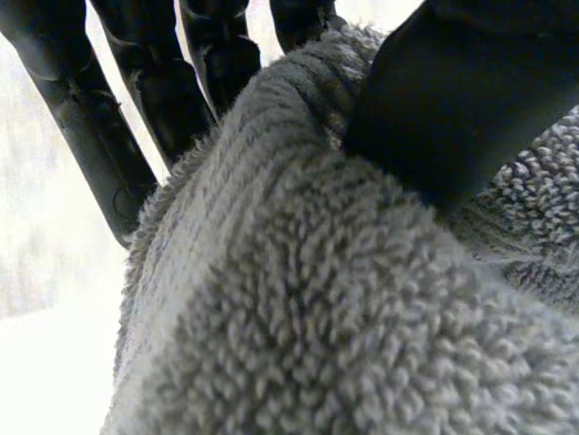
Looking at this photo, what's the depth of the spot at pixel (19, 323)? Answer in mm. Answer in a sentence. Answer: Looking through the camera, the spot at pixel (19, 323) is about 621 mm away.
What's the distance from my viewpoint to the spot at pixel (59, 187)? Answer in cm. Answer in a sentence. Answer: The spot at pixel (59, 187) lies at roughly 62.5 cm from the camera.
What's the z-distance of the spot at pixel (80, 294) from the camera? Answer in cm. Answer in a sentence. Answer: The distance between the lens and the spot at pixel (80, 294) is 65.3 cm.
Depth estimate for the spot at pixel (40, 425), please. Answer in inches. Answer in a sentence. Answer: The spot at pixel (40, 425) has a depth from the camera of 16.9 in.
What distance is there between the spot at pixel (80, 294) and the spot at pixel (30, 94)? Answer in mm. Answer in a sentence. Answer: A straight line from the spot at pixel (80, 294) to the spot at pixel (30, 94) would be 254 mm long.
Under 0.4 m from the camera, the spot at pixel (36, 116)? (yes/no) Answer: no
